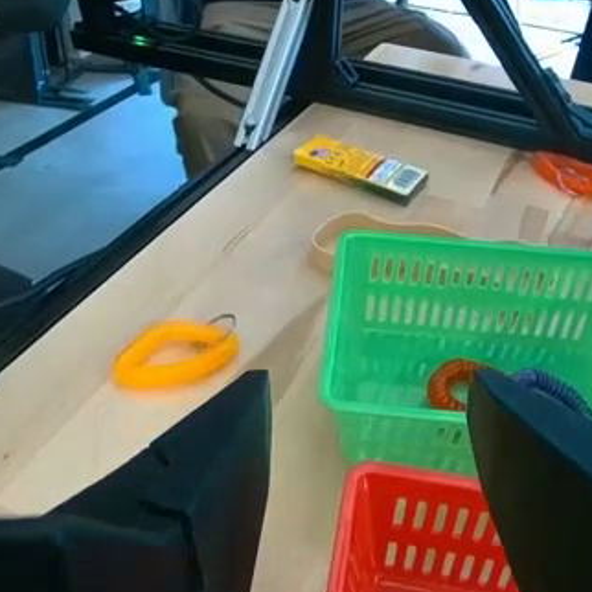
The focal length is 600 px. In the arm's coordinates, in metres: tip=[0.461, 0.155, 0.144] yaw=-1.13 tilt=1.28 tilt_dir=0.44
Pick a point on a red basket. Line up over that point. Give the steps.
Red basket: pixel (420, 567)
Where the gripper would land: below the picture
Offset right in the picture ≈ 0.027 m
Offset up in the picture ≈ 0.037 m
Picture right, in the arm's axes = (cos(yaw), sin(yaw)) = (cos(-1.13), sin(-1.13)) = (0.427, -0.904)
Picture up, in the arm's axes = (-sin(yaw), cos(yaw)) = (0.904, 0.427)
Move = offset right × picture right + offset up × picture up = 0.027 × (0.427, -0.904) + 0.037 × (0.904, 0.427) = (0.045, -0.009) m
Target = tip + move = (0.461, 0.155) + (0.045, -0.009) = (0.506, 0.146) m
Distance to move = √(0.045² + (-0.009)²) = 0.046 m
Lined up before the move (within 0.02 m)? 0.046 ≥ 0.02, so no
